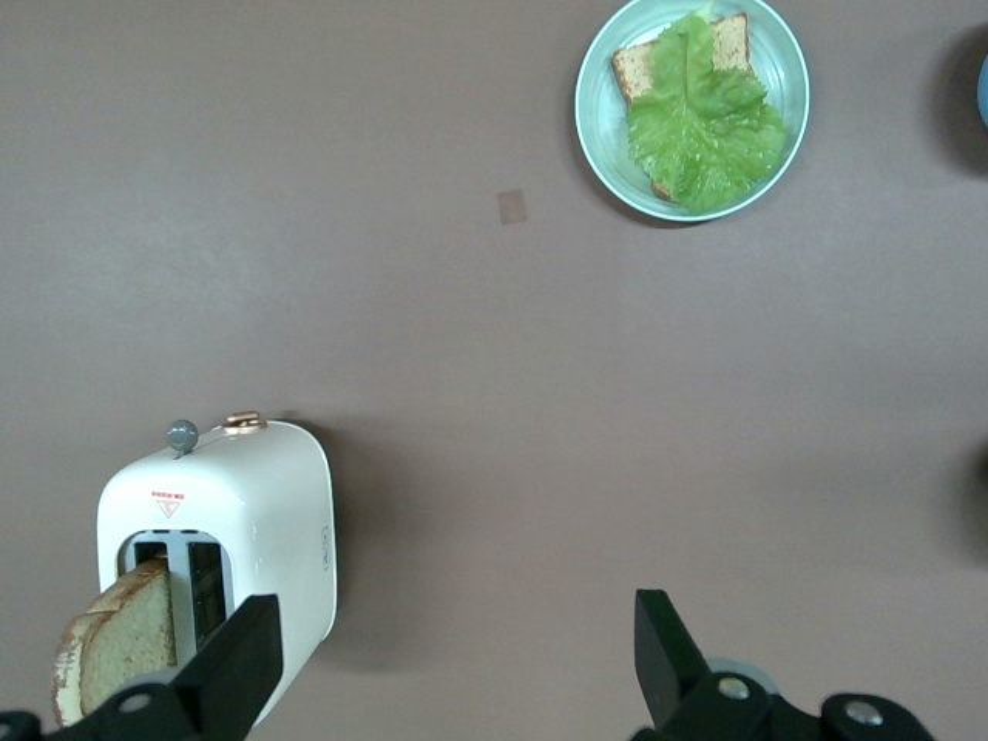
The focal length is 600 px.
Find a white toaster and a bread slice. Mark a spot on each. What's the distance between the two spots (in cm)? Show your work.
White toaster: at (238, 508), depth ≈ 43.1 cm
Bread slice: at (121, 641), depth ≈ 39.0 cm
Offset across the image ≈ 10.0 cm
Depth offset = 43.1 - 39.0 = 4.1 cm
Distance = √(offset across the image² + depth offset²) = √(10.0² + 4.1²) = 10.8 cm
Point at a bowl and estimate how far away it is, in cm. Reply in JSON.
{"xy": [766, 50], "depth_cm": 51.3}
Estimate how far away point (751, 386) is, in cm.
55.5
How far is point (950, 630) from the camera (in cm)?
56.7
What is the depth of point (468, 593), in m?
0.59
